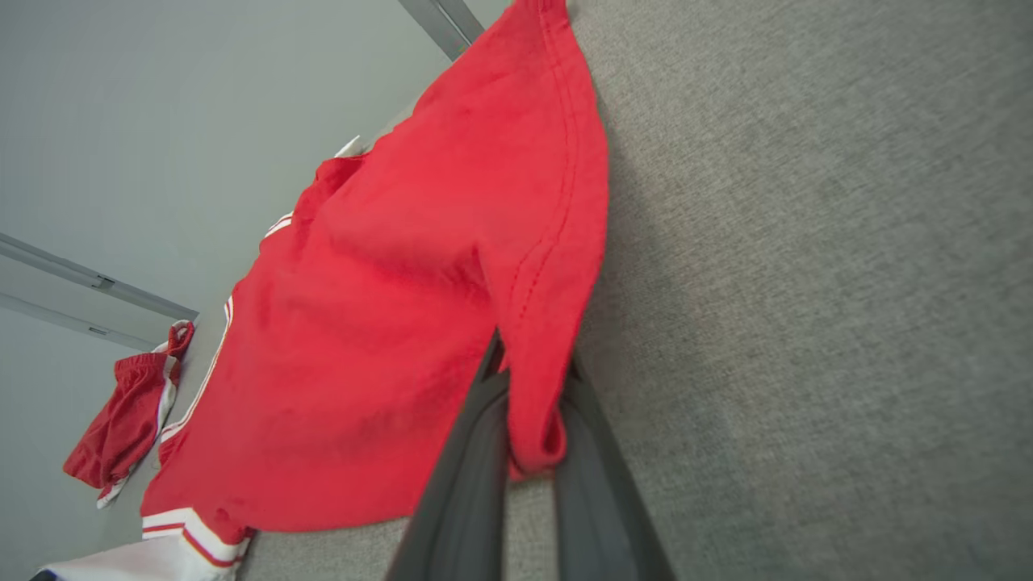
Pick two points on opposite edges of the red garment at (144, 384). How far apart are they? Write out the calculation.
True size ≈ 19.9 cm
Endpoints: (92, 485), (176, 323)
Size in pixels = √((176 − 92)² + (485 − 323)²) = 182 px
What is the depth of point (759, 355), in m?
0.107
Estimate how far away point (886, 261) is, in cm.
9.8
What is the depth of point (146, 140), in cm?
65.1
